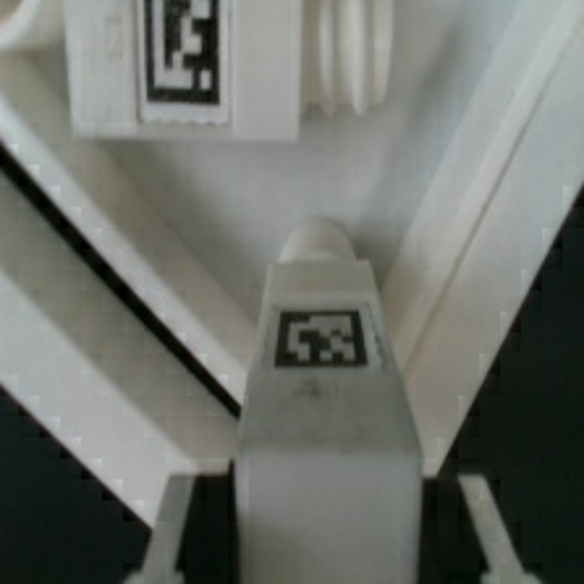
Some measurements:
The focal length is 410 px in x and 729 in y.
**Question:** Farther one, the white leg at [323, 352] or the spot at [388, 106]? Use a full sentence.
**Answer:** Of the white leg at [323, 352] and the spot at [388, 106], the one sitting further away is the spot at [388, 106].

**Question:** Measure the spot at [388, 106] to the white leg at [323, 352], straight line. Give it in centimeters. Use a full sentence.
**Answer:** A string stretched from the spot at [388, 106] to the white leg at [323, 352] would measure 8.1 cm.

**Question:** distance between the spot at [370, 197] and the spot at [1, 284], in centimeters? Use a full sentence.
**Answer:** The actual distance between the spot at [370, 197] and the spot at [1, 284] is close to 12.2 cm.

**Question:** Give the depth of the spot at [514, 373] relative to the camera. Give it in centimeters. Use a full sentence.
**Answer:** The range from the camera to the spot at [514, 373] is 16.5 cm.

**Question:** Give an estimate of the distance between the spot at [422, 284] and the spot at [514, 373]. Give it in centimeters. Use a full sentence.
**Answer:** A straight line from the spot at [422, 284] to the spot at [514, 373] would be 6.1 cm long.

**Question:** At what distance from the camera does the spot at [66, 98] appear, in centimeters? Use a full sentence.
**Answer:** The distance from the camera to the spot at [66, 98] is 14.2 cm.

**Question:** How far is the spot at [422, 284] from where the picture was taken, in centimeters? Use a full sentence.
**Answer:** The z-distance from the camera to the spot at [422, 284] is 13.2 cm.

